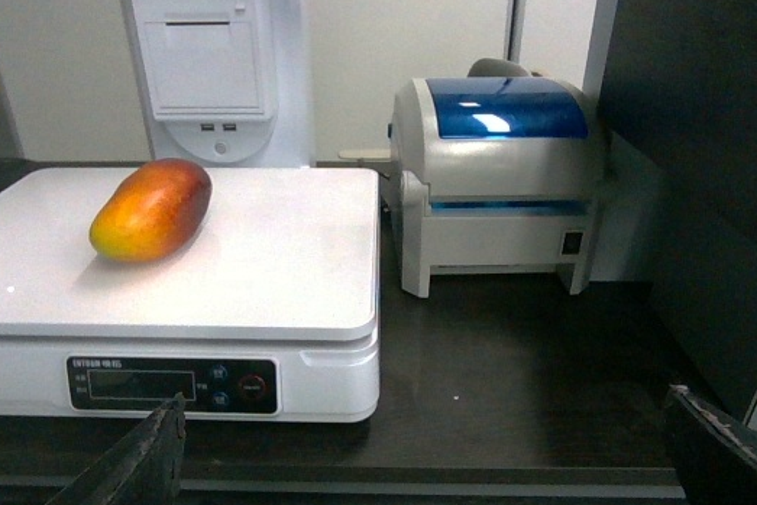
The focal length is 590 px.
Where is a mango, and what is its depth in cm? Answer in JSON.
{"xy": [151, 209], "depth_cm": 39.2}
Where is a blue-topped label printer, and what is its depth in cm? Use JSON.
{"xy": [497, 185], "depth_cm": 48.5}
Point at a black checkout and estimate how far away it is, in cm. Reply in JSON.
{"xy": [497, 375], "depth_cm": 44.7}
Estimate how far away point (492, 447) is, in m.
0.38
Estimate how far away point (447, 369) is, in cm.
45.3
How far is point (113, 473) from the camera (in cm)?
7.9
